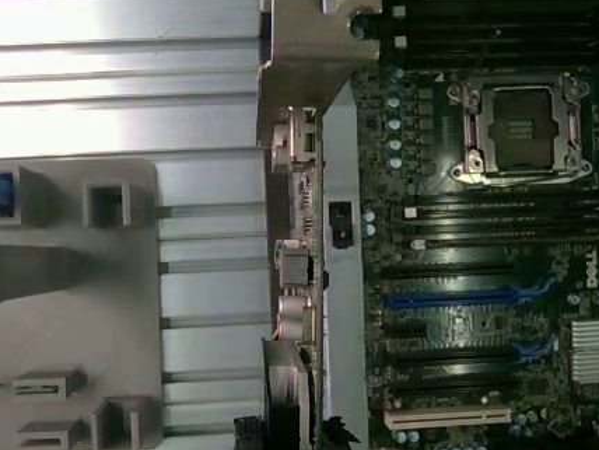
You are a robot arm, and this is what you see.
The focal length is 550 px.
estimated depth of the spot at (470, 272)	15.4 in.
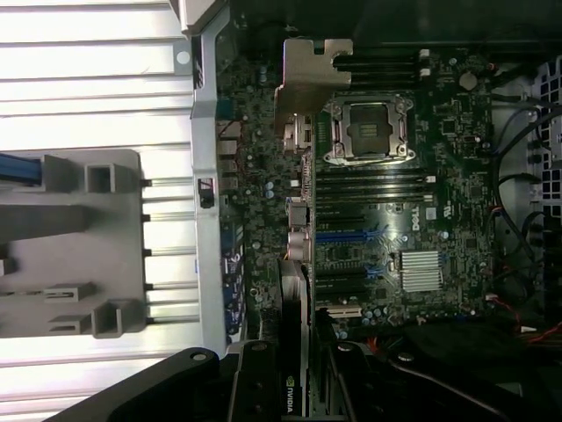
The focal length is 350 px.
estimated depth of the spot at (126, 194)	15.4 in.
